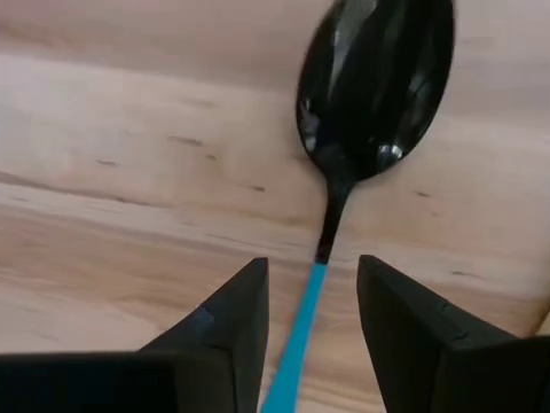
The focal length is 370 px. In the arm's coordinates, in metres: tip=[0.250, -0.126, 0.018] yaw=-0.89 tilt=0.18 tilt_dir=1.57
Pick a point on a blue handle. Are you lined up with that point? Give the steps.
Blue handle: at (288, 368)
Spot straight below the gripper: (315, 240)
Error right in the picture ~ -0.009 m
Error up in the picture ~ -0.056 m
Picture right, in the arm's axes = (cos(yaw), sin(yaw)) = (cos(-0.89), sin(-0.89)) = (0.629, -0.777)
Picture up, in the arm's axes = (-sin(yaw), cos(yaw)) = (0.777, 0.629)
Move = error right * picture right + error up * picture up = -0.009 * (0.629, -0.777) + (-0.056) * (0.777, 0.629) = (-0.049, -0.028) m
Goal = tip + move = (0.250, -0.126) + (-0.049, -0.028) = (0.201, -0.154) m
Distance to move = sqrt((-0.049)**2 + (-0.028)**2) = 0.056 m
Lined up (within 0.02 m)? 0.056 >= 0.02, so no
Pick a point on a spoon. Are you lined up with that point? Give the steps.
Spoon: at (379, 52)
Spot straight below the gripper: (315, 240)
Error right in the picture ~ 0.016 m
Error up in the picture ~ 0.061 m
Picture right, in the arm's axes = (cos(yaw), sin(yaw)) = (cos(-0.89), sin(-0.89)) = (0.629, -0.777)
Picture up, in the arm's axes = (-sin(yaw), cos(yaw)) = (0.777, 0.629)
Move = error right * picture right + error up * picture up = 0.016 * (0.629, -0.777) + 0.061 * (0.777, 0.629) = (0.057, 0.026) m
Goal = tip + move = (0.250, -0.126) + (0.057, 0.026) = (0.307, -0.100) m
Distance to move = sqrt(0.057**2 + 0.026**2) = 0.063 m
Lined up (within 0.02 m)? 0.063 >= 0.02, so no
